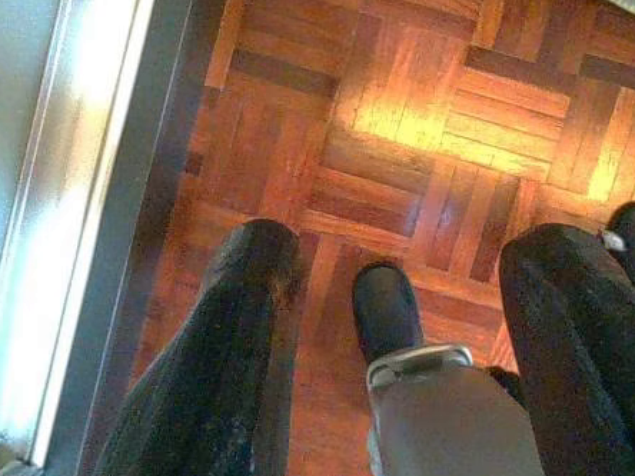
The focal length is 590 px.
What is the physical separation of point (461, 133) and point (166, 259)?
0.354 m

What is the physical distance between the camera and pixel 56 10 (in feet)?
1.649

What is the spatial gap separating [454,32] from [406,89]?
3.16 inches

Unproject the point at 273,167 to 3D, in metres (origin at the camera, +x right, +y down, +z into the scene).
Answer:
(-0.047, -0.078, 0.650)

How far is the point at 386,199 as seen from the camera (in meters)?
0.648

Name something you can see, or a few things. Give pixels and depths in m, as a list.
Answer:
- sliding door [87, 165]: 0.542 m
- wooden floor [444, 122]: 0.634 m

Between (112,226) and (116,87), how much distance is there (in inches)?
5.07

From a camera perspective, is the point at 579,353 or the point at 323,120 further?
the point at 323,120

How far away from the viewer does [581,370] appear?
70 mm

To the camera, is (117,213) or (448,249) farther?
(448,249)

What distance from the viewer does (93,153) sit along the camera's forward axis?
1.775 ft

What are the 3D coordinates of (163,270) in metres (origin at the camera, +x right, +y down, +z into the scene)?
(-0.169, 0.036, 0.661)

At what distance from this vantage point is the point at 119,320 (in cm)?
62.0

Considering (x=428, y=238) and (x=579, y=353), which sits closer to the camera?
(x=579, y=353)

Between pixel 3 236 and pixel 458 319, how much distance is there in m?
0.461

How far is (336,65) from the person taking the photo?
0.634 metres

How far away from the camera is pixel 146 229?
611 mm

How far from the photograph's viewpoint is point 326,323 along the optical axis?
665 millimetres
